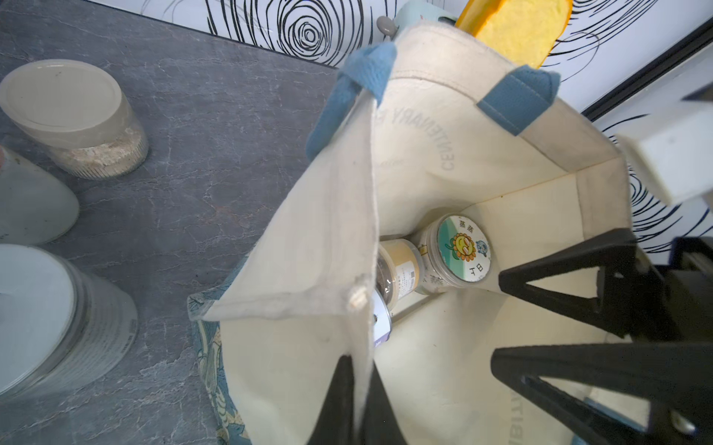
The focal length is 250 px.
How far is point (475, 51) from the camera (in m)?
0.158
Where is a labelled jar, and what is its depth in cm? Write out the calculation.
Pixel: (454, 246)
Opposite edges: (421, 257), (489, 245)
Apparent size = sqrt((489 - 421)**2 + (257 - 245)**2) = 69 px
Actual size ~ 7.9 cm
Depth = focal length * actual size / apparent size = 250 * 7.9 / 69 = 28.6 cm
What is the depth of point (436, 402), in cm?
25.4
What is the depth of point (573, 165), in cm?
19.8
